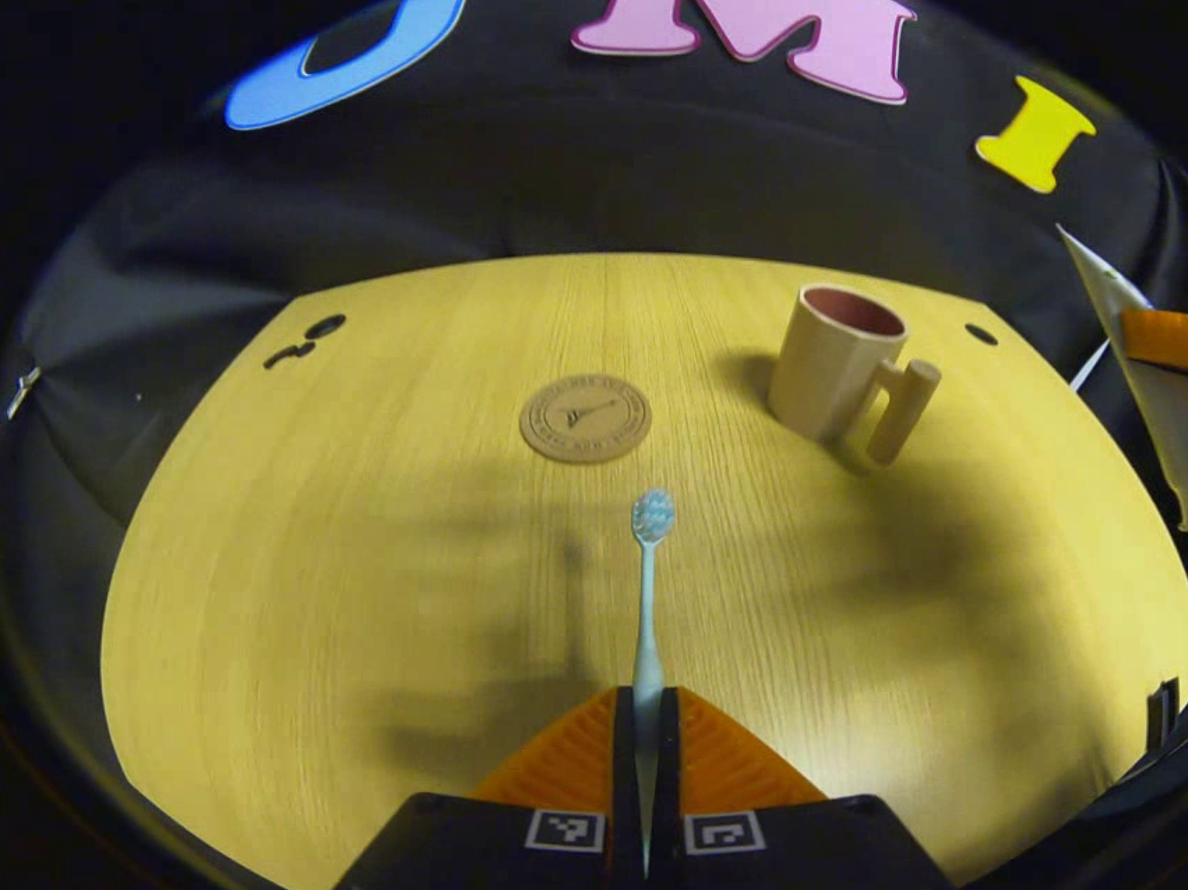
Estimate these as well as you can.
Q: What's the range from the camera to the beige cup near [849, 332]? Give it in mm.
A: The beige cup near [849, 332] sits about 226 mm away.
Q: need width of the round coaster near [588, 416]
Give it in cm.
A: 9.1 cm wide.
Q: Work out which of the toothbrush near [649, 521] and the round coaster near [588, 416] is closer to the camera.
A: The toothbrush, I think.
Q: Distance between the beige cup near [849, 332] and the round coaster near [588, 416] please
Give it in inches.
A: Looks like 7.2 in.
